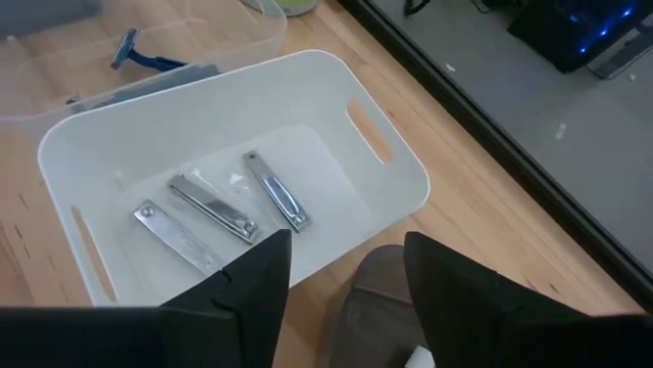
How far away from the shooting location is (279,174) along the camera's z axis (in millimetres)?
277

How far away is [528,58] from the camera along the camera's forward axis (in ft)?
6.408

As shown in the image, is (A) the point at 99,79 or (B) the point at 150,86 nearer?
(B) the point at 150,86

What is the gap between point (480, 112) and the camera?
1.158 feet

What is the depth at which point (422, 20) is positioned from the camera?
1849 mm

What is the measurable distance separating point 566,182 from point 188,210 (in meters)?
1.867

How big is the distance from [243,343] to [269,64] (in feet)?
0.667

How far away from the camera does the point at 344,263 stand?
260 millimetres

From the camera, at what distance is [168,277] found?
223 millimetres

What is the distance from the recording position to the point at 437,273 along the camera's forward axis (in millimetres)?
82

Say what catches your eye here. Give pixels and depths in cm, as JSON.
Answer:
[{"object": "white tray", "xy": [388, 209], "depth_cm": 23.9}]

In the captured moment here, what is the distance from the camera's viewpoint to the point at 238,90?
0.230m

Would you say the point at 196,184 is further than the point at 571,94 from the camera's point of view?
No

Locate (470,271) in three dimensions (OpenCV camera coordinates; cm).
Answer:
(3.3, 1.9, 7.5)

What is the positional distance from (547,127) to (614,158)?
421mm

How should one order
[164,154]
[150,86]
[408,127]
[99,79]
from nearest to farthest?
[150,86] < [164,154] < [99,79] < [408,127]

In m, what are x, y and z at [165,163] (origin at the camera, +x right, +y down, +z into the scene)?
(-0.120, -0.018, 0.249)

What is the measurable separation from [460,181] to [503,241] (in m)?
0.068
